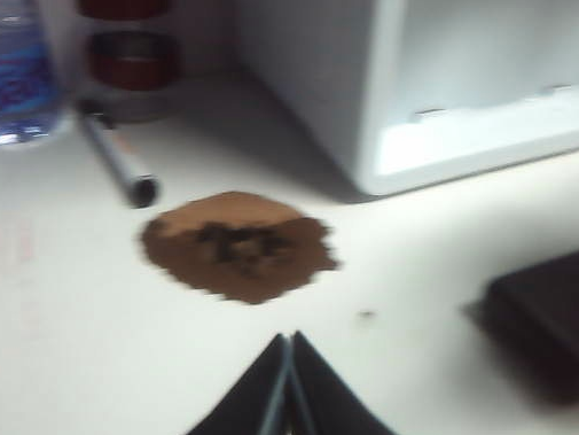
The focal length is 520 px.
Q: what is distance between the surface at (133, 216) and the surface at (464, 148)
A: 19.6 cm
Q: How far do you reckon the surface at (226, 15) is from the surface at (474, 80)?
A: 22.0 cm
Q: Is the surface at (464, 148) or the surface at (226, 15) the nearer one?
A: the surface at (464, 148)
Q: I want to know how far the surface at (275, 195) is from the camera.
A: 30.0 cm
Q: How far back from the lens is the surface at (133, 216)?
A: 28.6 cm
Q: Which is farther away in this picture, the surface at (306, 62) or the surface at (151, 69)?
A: the surface at (151, 69)
